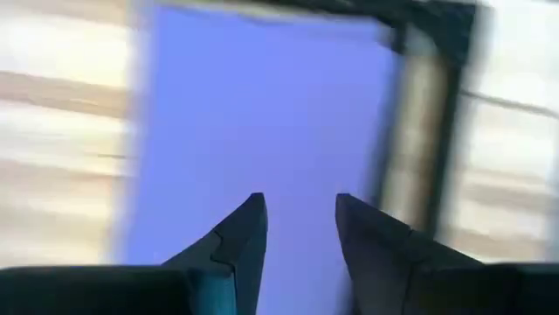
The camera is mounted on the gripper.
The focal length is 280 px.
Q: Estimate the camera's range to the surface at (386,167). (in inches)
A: I'd say 11.0 inches.
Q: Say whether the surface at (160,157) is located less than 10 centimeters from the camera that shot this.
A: no
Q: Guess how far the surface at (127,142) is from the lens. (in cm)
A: Roughly 29.5 centimeters from the viewpoint.
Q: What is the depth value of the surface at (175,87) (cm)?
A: About 29.0 centimeters from the camera.
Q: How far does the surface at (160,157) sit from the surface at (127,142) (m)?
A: I get 0.040 meters.
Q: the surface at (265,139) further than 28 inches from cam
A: no
